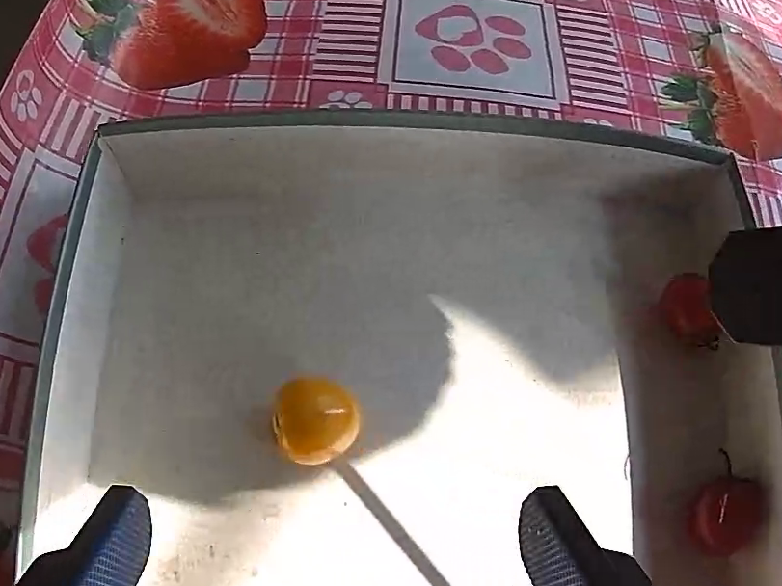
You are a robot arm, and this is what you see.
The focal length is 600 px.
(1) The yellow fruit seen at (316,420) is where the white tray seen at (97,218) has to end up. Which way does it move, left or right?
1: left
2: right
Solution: 2
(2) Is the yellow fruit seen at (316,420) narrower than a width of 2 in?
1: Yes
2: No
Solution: 1
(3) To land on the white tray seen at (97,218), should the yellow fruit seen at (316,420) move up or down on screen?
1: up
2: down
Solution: 1
